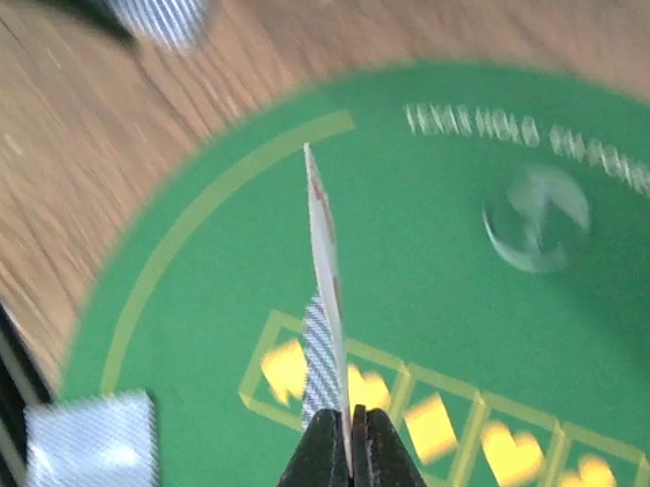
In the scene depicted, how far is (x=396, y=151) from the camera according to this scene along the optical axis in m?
0.352

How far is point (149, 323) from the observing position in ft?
1.157

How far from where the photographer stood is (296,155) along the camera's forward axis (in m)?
0.366

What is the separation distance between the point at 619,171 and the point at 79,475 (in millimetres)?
382

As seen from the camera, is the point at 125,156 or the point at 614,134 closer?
the point at 614,134

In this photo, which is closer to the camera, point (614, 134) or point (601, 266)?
point (601, 266)

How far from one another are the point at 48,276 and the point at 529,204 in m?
0.332

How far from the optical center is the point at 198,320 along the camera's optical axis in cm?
34.6

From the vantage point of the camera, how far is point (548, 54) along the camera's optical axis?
35.2 cm

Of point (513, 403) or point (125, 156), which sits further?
point (125, 156)

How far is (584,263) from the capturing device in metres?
0.307

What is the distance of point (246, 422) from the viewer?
32.1 cm

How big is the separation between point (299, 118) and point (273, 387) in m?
0.183

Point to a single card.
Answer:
(325, 277)

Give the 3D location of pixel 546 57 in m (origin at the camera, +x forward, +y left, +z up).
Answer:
(0.351, -0.149, 0.125)

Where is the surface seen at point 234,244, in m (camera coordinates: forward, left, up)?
(0.356, 0.060, -0.001)

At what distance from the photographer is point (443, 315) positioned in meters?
0.316

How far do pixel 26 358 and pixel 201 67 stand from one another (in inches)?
9.62
